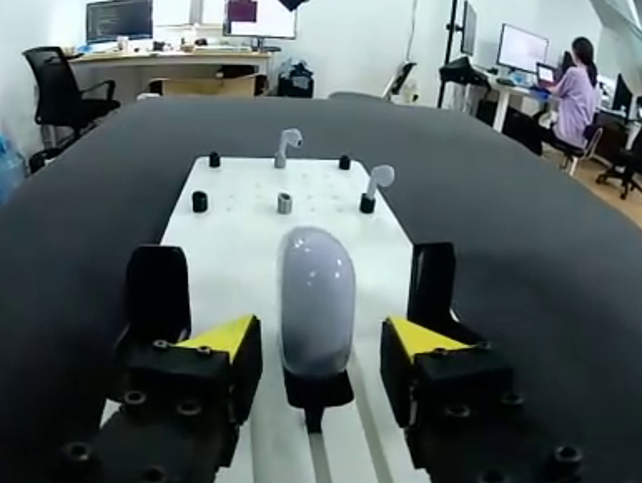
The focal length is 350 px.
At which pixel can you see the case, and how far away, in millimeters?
(318,292), 101 millimeters

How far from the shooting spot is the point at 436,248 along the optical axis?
0.151m

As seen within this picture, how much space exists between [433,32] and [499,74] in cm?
67.4

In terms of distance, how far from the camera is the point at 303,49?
2444mm

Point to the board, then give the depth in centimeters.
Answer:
(255, 257), 20.2 centimeters

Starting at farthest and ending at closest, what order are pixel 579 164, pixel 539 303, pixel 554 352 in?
pixel 579 164 → pixel 539 303 → pixel 554 352

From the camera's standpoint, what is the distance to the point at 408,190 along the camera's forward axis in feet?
1.021

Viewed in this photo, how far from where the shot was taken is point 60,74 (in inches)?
54.74

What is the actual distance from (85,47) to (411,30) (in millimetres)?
2650

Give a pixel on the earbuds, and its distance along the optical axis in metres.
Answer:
[378,182], 0.246 metres

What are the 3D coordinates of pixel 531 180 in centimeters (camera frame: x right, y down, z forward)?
(25.7, -6.5, 36.8)

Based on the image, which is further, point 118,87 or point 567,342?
point 118,87

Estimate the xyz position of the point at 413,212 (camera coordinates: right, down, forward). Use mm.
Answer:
(75, -22, 277)

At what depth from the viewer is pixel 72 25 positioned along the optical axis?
1.869 metres

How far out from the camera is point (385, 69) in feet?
8.560

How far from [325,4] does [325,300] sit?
9.320 feet

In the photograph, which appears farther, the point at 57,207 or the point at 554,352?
the point at 57,207

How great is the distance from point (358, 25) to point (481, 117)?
1241 mm

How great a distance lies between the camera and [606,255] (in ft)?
0.774

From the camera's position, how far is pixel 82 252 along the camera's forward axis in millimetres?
190
